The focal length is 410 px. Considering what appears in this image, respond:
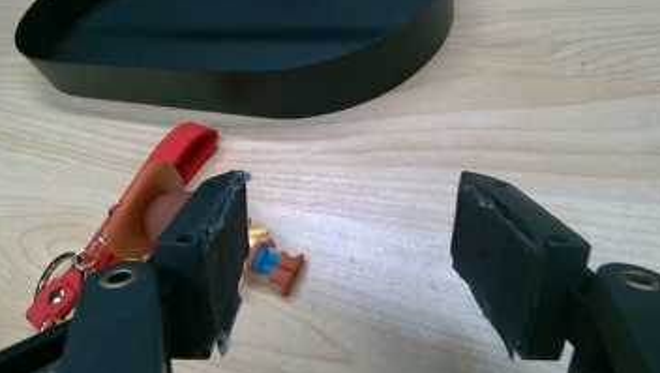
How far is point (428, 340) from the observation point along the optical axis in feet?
0.412

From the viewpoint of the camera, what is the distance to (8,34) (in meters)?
0.347

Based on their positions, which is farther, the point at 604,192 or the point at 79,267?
the point at 79,267

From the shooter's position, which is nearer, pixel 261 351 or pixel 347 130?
pixel 261 351

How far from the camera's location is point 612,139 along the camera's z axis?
0.152m

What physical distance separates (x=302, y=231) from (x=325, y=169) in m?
0.031

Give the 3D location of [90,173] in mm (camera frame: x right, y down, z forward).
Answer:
(-125, -7, 209)

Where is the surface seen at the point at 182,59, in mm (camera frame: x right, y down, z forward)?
(-92, -79, 251)

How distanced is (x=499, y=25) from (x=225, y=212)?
18.2 centimetres

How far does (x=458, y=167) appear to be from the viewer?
16.0 cm

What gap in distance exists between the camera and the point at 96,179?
0.674ft

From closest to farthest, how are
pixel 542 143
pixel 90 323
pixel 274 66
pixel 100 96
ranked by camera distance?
pixel 90 323 < pixel 542 143 < pixel 274 66 < pixel 100 96

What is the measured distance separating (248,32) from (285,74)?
93mm

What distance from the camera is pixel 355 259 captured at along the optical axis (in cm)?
14.7

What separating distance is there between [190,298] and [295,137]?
0.126 meters

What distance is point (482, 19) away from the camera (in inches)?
8.26

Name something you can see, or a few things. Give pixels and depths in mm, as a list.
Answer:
- figure keychain [272,268]: 144 mm

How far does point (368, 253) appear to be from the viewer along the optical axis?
0.483 feet
